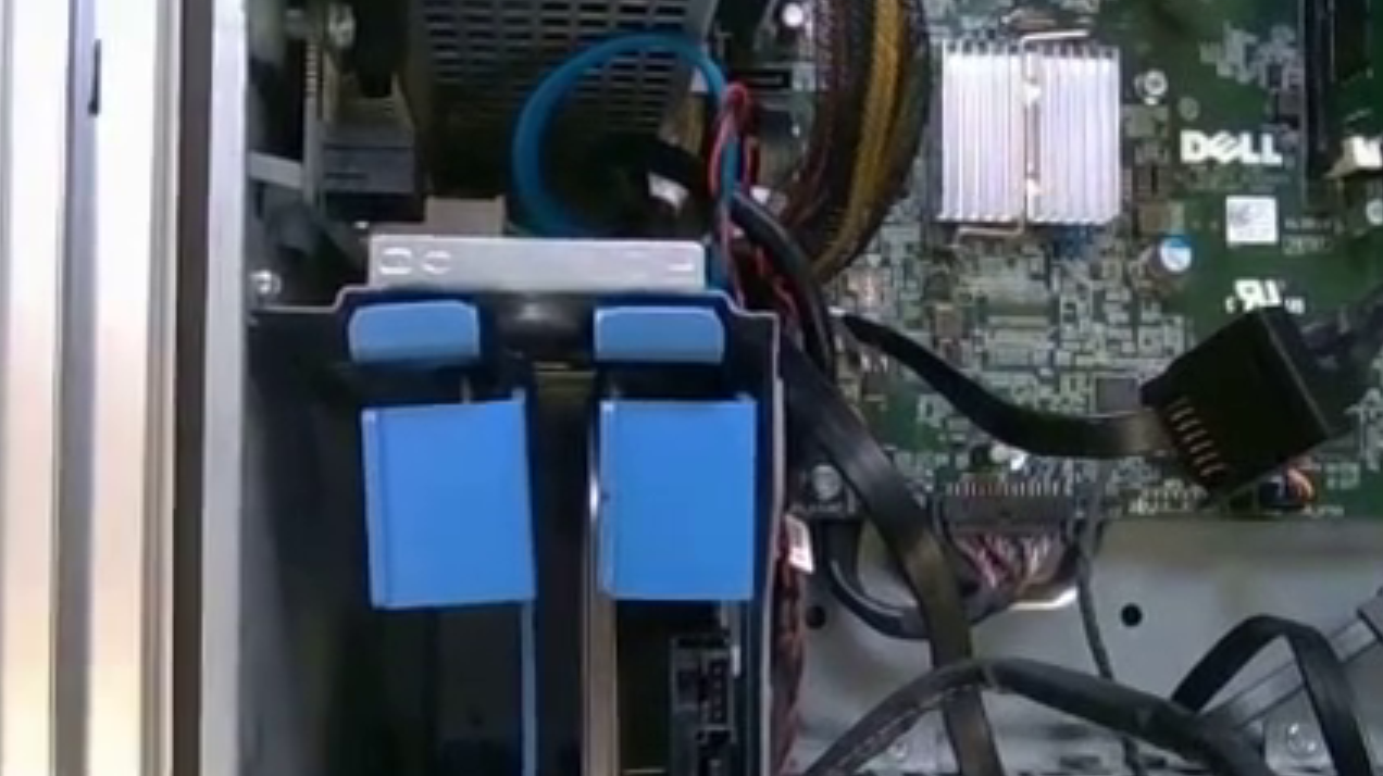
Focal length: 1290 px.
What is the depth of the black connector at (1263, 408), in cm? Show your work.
Actual size ~ 1.4 cm
Edges: (1218, 333), (1294, 459)
Size in pixels = sqrt((1294 - 1218)**2 + (459 - 333)**2) = 147 px
Depth = focal length * actual size / size in pixels = 1290 * 1.4 / 147 = 12.3 cm
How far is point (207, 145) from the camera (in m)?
0.154
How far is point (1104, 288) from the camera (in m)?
0.313
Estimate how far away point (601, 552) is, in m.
0.169
